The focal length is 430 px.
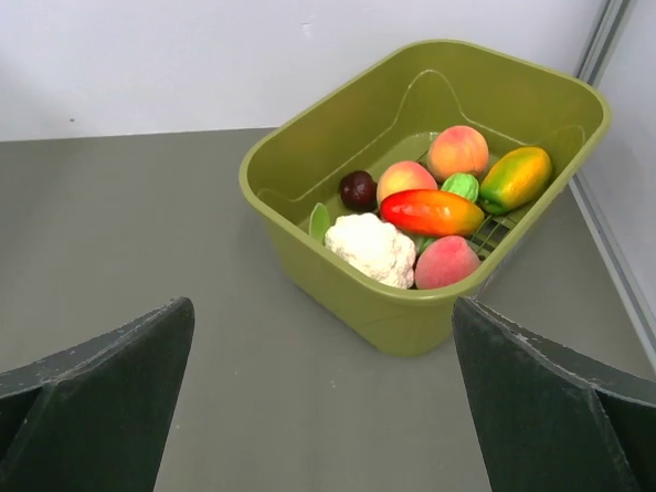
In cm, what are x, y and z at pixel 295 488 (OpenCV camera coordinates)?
(-3.1, 23.2, 41.2)

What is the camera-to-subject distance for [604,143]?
61.6cm

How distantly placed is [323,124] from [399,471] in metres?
0.389

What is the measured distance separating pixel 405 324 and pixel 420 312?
0.031 meters

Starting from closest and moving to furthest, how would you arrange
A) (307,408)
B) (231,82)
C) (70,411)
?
(70,411) → (307,408) → (231,82)

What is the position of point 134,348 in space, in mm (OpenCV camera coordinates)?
(-46, 24, 103)

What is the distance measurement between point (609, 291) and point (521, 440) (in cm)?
51.9

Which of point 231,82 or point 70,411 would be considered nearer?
point 70,411

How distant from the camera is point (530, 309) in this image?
0.512 metres

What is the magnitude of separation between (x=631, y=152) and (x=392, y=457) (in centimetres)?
49.0

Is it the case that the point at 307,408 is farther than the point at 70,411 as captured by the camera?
Yes

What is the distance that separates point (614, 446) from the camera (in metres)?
0.065

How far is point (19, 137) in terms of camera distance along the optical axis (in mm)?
799

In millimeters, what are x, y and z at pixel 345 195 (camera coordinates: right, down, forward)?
(23, -68, 579)

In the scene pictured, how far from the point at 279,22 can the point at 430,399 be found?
1.799 feet

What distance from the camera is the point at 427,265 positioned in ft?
1.509

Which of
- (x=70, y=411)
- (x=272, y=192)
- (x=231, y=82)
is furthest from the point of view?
(x=231, y=82)

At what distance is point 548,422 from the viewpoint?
0.278ft

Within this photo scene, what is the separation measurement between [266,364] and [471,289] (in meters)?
0.257

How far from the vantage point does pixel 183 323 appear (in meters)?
0.139

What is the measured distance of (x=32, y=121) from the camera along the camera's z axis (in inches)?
30.35

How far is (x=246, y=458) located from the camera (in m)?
0.432

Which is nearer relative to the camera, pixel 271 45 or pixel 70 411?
pixel 70 411
